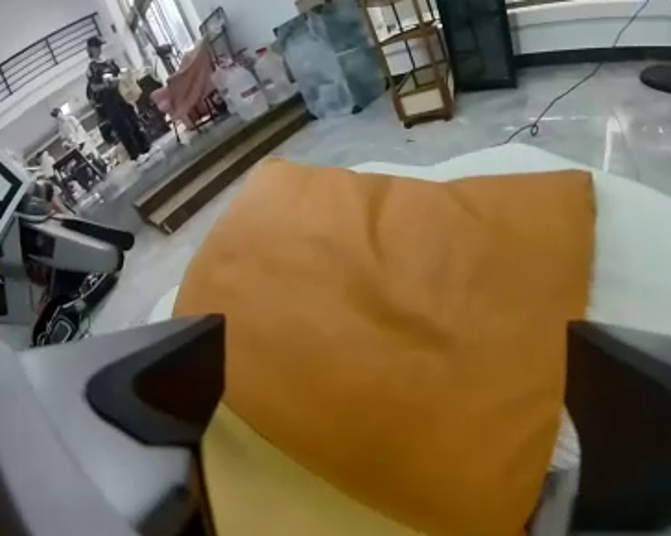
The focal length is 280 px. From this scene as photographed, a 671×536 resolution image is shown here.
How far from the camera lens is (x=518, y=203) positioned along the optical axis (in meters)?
0.245

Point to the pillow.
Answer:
(395, 297)

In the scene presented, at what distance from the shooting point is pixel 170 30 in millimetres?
3542

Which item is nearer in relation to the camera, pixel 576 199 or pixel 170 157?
pixel 576 199

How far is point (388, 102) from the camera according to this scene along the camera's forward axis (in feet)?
5.806

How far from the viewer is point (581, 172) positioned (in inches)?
8.66

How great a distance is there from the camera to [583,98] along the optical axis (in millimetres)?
825

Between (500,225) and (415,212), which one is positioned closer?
(500,225)

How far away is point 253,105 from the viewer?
2.235 m

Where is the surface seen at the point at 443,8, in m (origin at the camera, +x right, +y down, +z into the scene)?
(0.554, -1.399, 1.015)

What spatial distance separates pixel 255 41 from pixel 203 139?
55.13 inches

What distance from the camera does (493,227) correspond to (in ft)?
0.811

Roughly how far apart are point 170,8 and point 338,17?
415.2cm

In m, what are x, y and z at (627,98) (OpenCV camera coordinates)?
(1.312, -0.689, 0.677)

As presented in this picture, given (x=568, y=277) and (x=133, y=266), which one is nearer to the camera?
(x=568, y=277)

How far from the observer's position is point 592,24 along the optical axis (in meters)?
0.802

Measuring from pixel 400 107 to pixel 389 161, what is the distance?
1.193 ft

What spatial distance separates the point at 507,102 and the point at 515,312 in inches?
56.31
